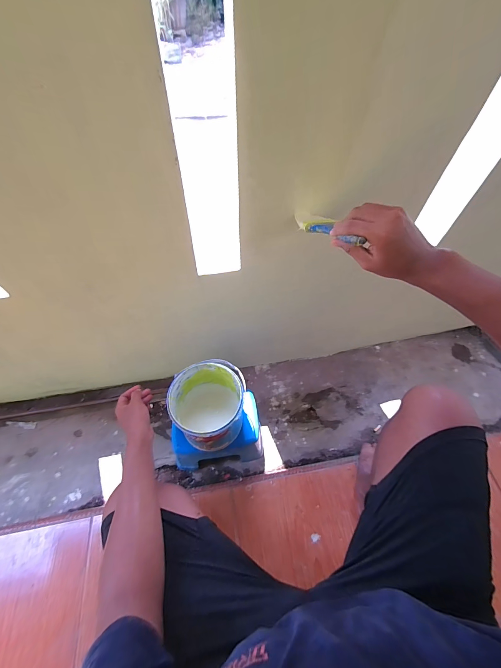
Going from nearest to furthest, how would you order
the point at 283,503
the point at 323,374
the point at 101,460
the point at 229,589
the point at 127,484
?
the point at 229,589 < the point at 127,484 < the point at 283,503 < the point at 101,460 < the point at 323,374

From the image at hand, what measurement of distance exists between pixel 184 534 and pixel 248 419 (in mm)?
373

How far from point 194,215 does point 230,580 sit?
63.6 cm

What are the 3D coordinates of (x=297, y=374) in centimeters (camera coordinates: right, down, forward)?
(18.0, 15.5, 107.0)

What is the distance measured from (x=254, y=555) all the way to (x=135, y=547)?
414 mm

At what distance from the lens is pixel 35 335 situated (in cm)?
68.3

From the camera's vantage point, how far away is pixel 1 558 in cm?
69.9

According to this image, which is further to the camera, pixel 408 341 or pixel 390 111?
pixel 408 341

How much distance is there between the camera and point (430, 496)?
41.4 cm

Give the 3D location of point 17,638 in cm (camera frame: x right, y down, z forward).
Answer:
(-51.7, 67.7, 61.6)

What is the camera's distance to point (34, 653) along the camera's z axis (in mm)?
610

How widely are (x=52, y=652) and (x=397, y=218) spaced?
1.095 meters

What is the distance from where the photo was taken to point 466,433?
0.420 m

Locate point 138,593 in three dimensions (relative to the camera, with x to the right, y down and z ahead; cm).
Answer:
(-15.9, 36.8, 39.2)

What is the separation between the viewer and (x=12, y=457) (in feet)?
2.880

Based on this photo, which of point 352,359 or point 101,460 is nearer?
point 101,460

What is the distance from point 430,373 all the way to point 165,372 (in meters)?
0.978

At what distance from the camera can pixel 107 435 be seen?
0.919 metres

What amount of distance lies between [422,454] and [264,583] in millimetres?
335

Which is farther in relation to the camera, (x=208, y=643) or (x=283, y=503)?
(x=283, y=503)

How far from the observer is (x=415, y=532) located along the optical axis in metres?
0.415

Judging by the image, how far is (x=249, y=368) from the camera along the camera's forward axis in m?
1.056

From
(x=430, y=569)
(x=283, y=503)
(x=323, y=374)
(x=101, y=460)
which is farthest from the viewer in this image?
(x=323, y=374)
